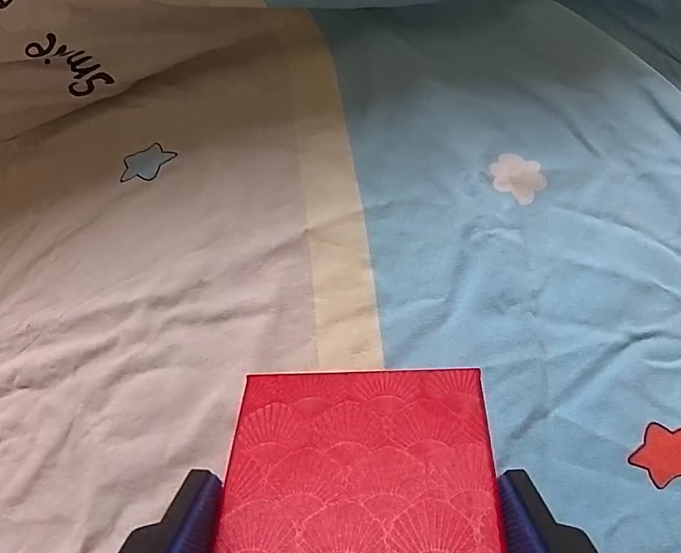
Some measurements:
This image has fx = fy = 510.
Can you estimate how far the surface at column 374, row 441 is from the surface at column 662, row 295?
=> 16 cm.
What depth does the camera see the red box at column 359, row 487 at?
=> 11 cm.
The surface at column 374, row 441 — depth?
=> 12 cm.
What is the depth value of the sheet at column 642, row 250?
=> 20 cm.
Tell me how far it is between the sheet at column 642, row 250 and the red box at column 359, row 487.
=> 18 cm.
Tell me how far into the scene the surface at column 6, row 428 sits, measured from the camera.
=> 21 cm.
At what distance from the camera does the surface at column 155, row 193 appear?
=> 26 cm.
